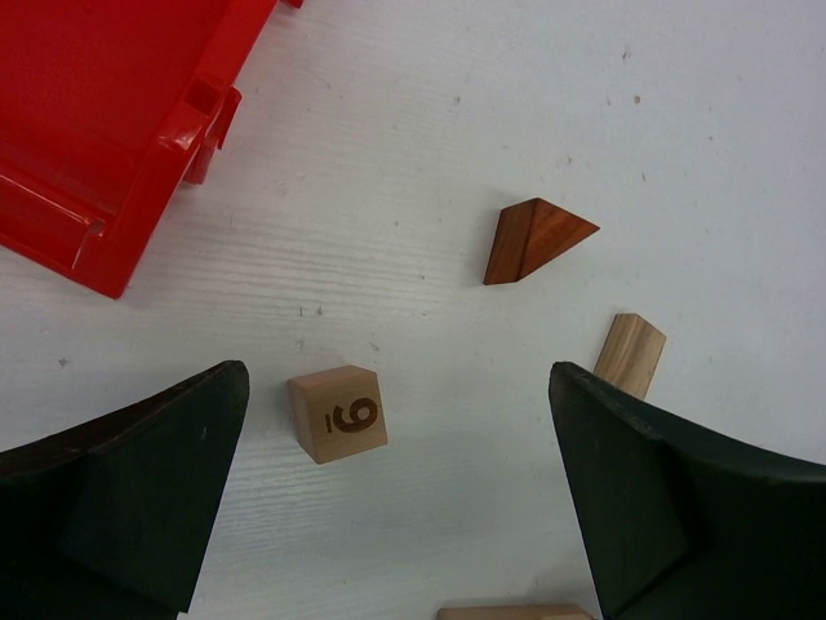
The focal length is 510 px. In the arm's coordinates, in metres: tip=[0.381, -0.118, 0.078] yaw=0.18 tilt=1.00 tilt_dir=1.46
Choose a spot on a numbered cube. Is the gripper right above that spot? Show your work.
Numbered cube: pixel (338, 413)
Where the gripper would land: (345, 388)
Error right in the picture ≈ -0.003 m
Error up in the picture ≈ -0.010 m
Picture right, in the arm's axes = (cos(yaw), sin(yaw)) = (cos(0.18), sin(0.18)) = (0.984, 0.179)
Picture up, in the arm's axes = (-sin(yaw), cos(yaw)) = (-0.179, 0.984)
Move = error right × picture right + error up × picture up = -0.003 × (0.984, 0.179) + (-0.010) × (-0.179, 0.984) = (-0.001, -0.010) m
Goal = tip + move = (0.381, -0.118) + (-0.001, -0.010) = (0.380, -0.128) m
Distance to move = √((-0.001)² + (-0.010)²) = 0.010 m
Lined up (within 0.02 m)? 0.010 < 0.02, so yes
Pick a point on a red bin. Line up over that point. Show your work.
Red bin: pixel (116, 129)
Where the gripper would land: (345, 388)
Error right in the picture ≈ -0.083 m
Error up in the picture ≈ 0.094 m
Picture right, in the arm's axes = (cos(yaw), sin(yaw)) = (cos(0.18), sin(0.18)) = (0.984, 0.179)
Picture up, in the arm's axes = (-sin(yaw), cos(yaw)) = (-0.179, 0.984)
Move = error right × picture right + error up × picture up = -0.083 × (0.984, 0.179) + 0.094 × (-0.179, 0.984) = (-0.098, 0.078) m
Goal = tip + move = (0.381, -0.118) + (-0.098, 0.078) = (0.283, -0.040) m
Distance to move = √((-0.098)² + 0.078²) = 0.125 m
Lined up before moving (within 0.02 m)? 0.125 ≥ 0.02, so no
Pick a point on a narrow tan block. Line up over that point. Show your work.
Narrow tan block: pixel (631, 353)
Where the gripper would land: (345, 388)
Error right in the picture ≈ 0.172 m
Error up in the picture ≈ 0.016 m
Picture right, in the arm's axes = (cos(yaw), sin(yaw)) = (cos(0.18), sin(0.18)) = (0.984, 0.179)
Picture up, in the arm's axes = (-sin(yaw), cos(yaw)) = (-0.179, 0.984)
Move = error right × picture right + error up × picture up = 0.172 × (0.984, 0.179) + 0.016 × (-0.179, 0.984) = (0.166, 0.047) m
Goal = tip + move = (0.381, -0.118) + (0.166, 0.047) = (0.547, -0.071) m
Distance to move = √(0.166² + 0.047²) = 0.173 m
Lined up before moving (within 0.02 m)? 0.173 ≥ 0.02, so no
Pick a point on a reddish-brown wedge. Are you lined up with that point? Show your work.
Reddish-brown wedge: pixel (532, 240)
Where the gripper would land: (345, 388)
Error right in the picture ≈ 0.087 m
Error up in the picture ≈ 0.066 m
Picture right, in the arm's axes = (cos(yaw), sin(yaw)) = (cos(0.18), sin(0.18)) = (0.984, 0.179)
Picture up, in the arm's axes = (-sin(yaw), cos(yaw)) = (-0.179, 0.984)
Move = error right × picture right + error up × picture up = 0.087 × (0.984, 0.179) + 0.066 × (-0.179, 0.984) = (0.074, 0.081) m
Goal = tip + move = (0.381, -0.118) + (0.074, 0.081) = (0.455, -0.037) m
Distance to move = √(0.074² + 0.081²) = 0.110 m
Lined up (within 0.02 m)? 0.110 ≥ 0.02, so no
